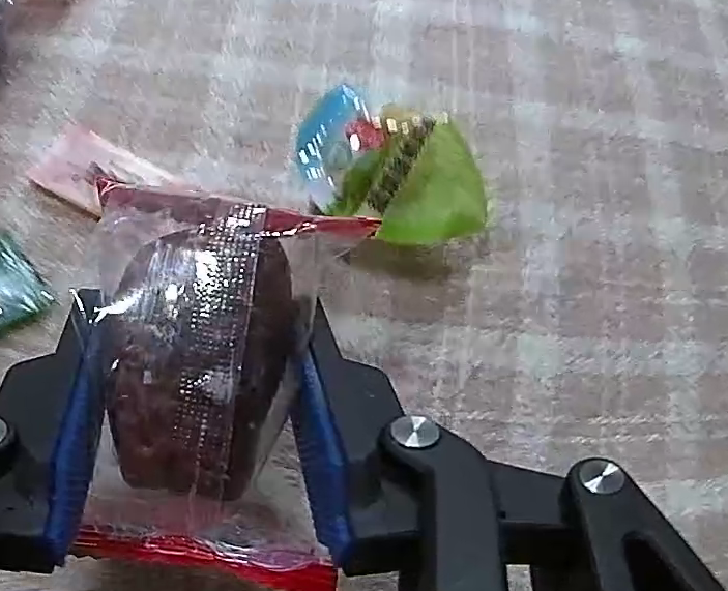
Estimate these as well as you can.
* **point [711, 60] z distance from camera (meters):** 0.22
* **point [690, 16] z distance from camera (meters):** 0.22
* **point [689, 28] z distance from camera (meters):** 0.22
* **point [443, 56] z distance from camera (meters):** 0.19
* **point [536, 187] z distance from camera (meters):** 0.18
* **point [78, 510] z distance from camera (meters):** 0.08
